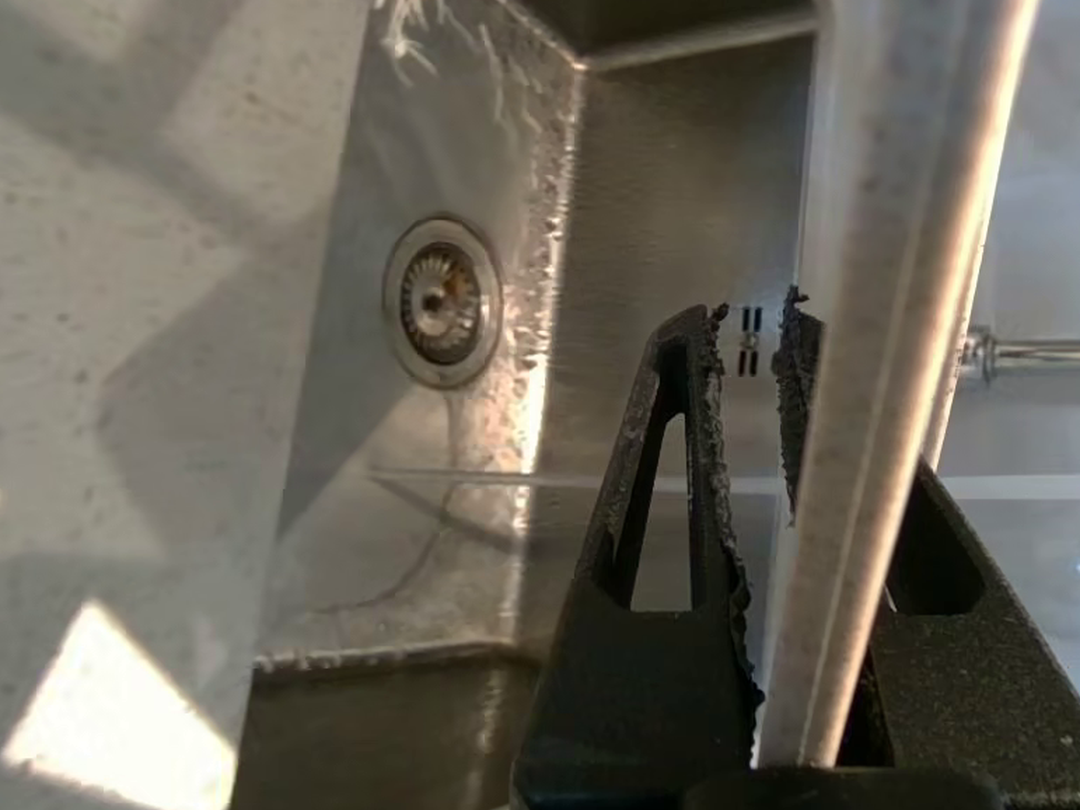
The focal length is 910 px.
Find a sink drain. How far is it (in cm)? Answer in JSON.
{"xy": [443, 290], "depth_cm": 61.8}
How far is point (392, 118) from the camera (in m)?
0.571
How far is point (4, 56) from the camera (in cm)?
18.3
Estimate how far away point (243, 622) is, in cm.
23.2
